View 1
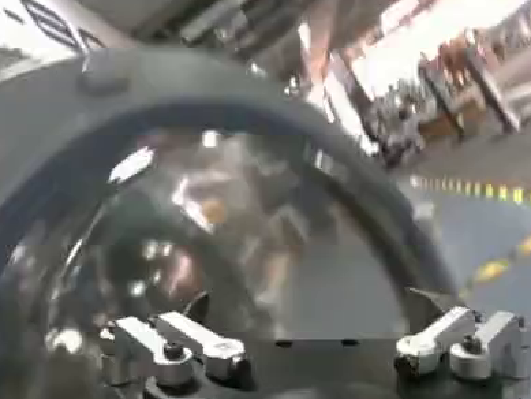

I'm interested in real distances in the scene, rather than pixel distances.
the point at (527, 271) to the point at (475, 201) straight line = 1.3 meters
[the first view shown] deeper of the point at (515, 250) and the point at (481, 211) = the point at (481, 211)
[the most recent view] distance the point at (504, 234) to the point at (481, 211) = 0.5 meters
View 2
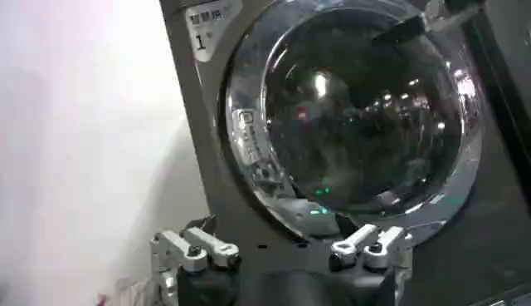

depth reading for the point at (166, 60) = 1.3 meters
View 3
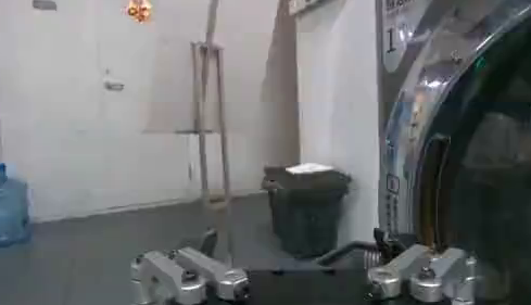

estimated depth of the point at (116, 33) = 3.0 meters
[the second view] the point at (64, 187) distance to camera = 1.2 meters
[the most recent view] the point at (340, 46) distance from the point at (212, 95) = 0.7 meters
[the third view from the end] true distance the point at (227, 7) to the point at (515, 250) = 5.5 meters
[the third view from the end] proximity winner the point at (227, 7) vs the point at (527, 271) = the point at (527, 271)
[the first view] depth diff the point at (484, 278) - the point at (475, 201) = -1.0 meters
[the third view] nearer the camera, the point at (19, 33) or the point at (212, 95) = the point at (212, 95)
